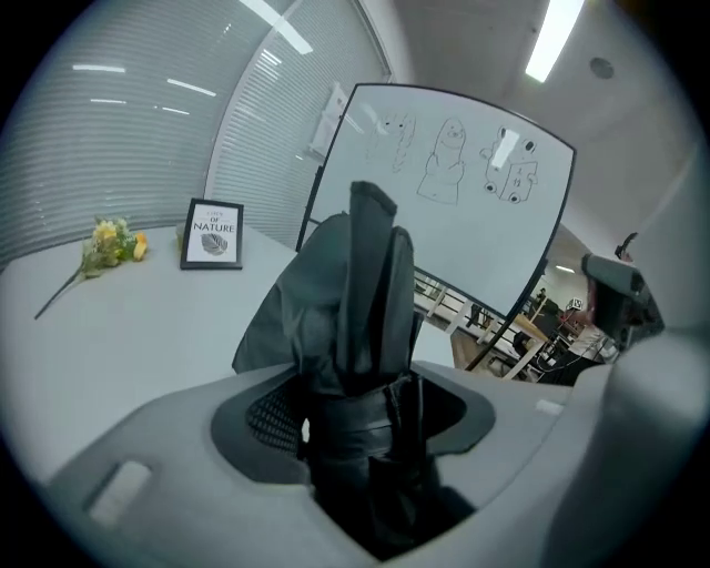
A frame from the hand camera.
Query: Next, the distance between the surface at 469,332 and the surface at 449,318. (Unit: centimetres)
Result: about 43.7 cm
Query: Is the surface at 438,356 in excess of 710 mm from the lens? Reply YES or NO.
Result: NO
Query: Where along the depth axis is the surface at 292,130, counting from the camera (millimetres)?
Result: about 712 mm
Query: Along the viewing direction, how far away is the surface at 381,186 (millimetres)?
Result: about 767 mm
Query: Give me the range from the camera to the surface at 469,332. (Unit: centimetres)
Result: about 231.4 cm
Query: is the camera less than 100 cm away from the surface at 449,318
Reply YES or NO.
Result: NO
